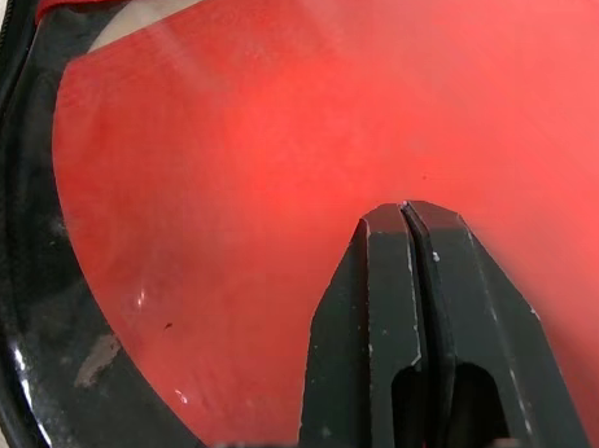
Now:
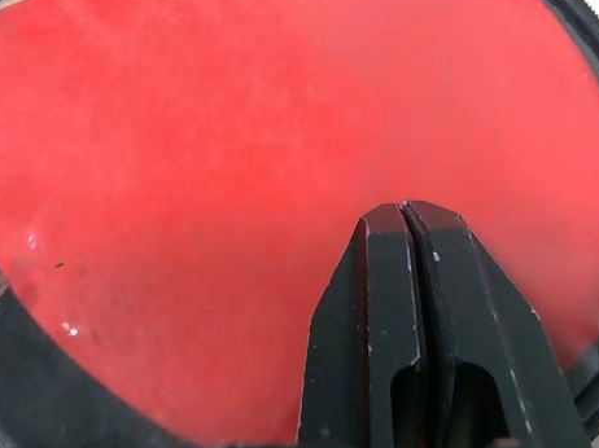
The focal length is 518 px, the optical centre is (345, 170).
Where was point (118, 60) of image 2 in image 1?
[203, 89]
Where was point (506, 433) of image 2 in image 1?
on the gripper
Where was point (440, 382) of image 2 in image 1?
on the gripper
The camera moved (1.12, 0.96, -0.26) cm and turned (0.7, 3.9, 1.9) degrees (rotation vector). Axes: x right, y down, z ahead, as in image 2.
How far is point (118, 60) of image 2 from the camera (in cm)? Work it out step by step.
Same point in image 1: (203, 89)
Lens distortion: small
Without the rotation = (203, 89) rotated by (-0.7, -3.9, -1.9) degrees = (162, 99)
Parallax in x = 162 - 118 = 44 px
Pixels from centre = 162 - 345 = -183 px
Depth = (focal length × move right - pixels from centre × move ahead) / parallax = (518 × 1.12 - (-183) × (-0.26)) / 44 = (580.16 - 47.58) / 44 = 532.58 / 44 = 12.1 cm
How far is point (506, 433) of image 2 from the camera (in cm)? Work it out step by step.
Same point in image 1: it moves with the camera, so can't triangulate
Depth by eye ≈ 5.5 cm
